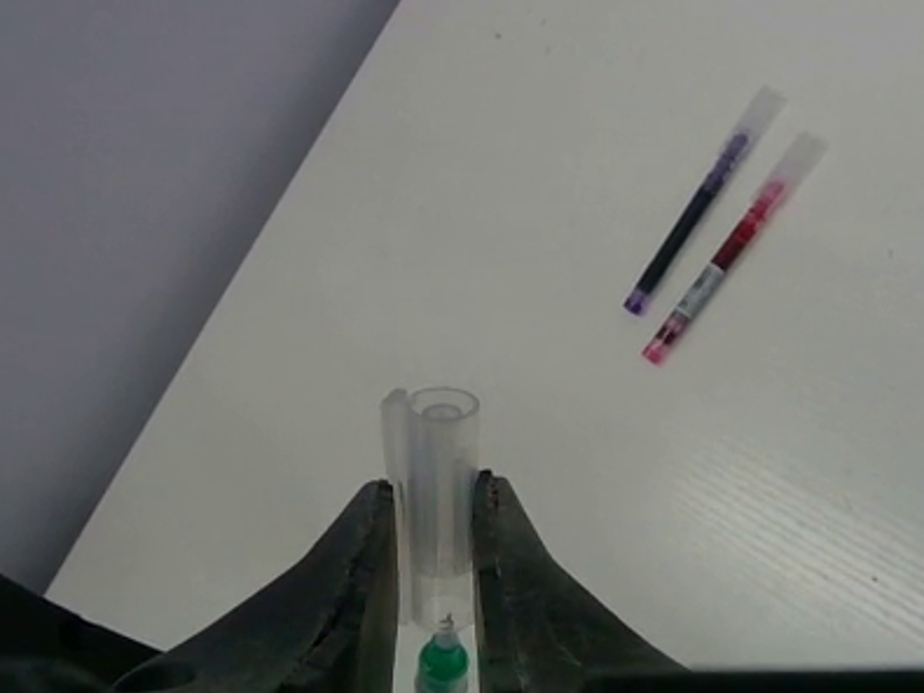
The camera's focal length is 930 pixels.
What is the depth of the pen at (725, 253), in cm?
47.2
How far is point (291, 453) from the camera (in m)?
0.608
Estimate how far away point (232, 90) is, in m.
0.694
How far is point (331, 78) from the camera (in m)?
0.741
